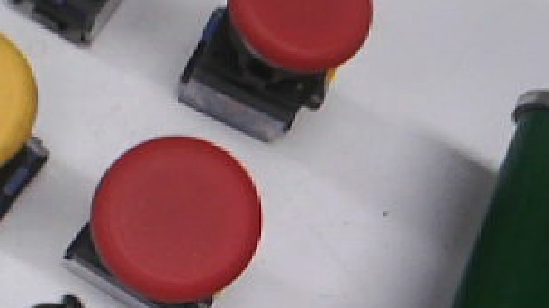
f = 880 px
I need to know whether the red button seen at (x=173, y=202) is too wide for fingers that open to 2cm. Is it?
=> yes
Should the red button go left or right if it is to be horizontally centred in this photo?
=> right
